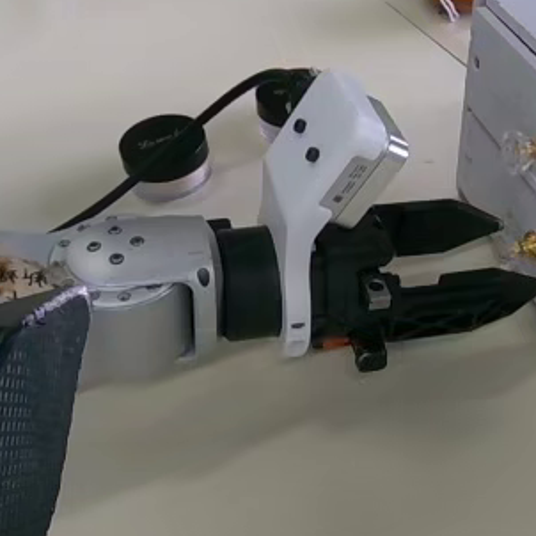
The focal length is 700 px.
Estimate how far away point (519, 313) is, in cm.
31.8
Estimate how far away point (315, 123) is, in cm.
24.8
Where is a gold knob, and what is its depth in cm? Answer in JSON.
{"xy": [529, 247], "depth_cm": 29.9}
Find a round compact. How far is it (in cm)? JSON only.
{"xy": [181, 173], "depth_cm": 40.4}
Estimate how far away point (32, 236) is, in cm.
26.8
